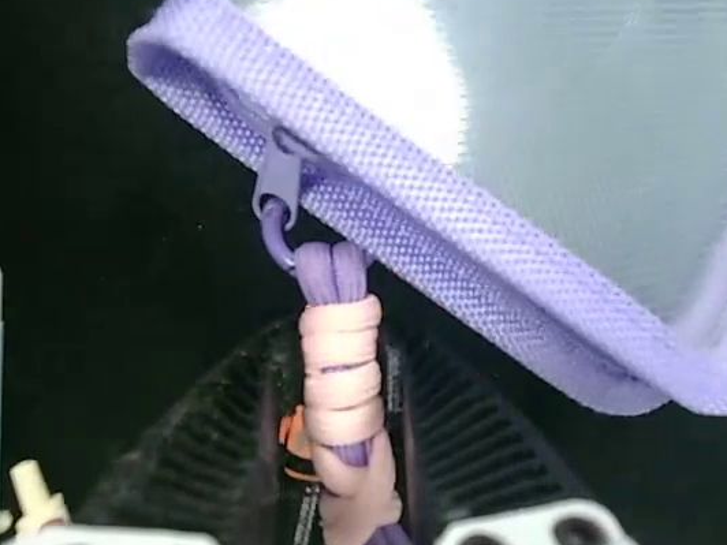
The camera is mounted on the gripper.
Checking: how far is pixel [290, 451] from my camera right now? 0.159 metres, roughly.
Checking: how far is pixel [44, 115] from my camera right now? 0.150 metres, roughly.
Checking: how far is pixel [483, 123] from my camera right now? 0.160 metres, roughly.
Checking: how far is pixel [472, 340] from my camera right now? 0.169 metres, roughly.
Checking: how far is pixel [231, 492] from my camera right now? 0.088 metres, roughly.
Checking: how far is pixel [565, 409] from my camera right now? 0.176 metres, roughly.
